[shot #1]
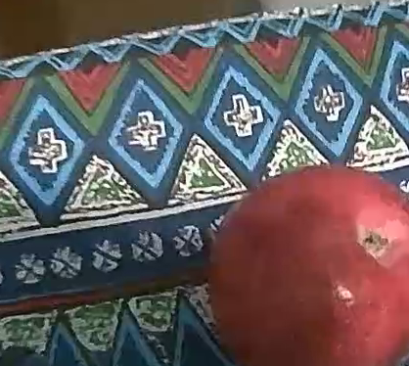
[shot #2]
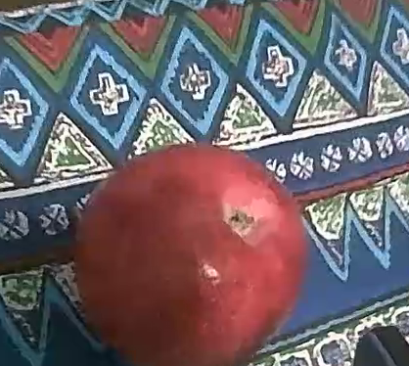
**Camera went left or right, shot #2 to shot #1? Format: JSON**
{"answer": "left"}

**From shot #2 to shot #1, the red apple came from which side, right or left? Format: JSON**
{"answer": "left"}

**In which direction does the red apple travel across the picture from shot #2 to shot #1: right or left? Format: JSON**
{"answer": "right"}

